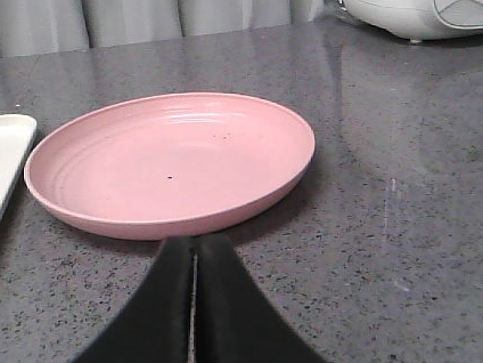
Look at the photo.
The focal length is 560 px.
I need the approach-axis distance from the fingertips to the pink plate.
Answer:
about 27.6 cm
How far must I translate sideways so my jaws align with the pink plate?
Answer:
left 0.9 cm
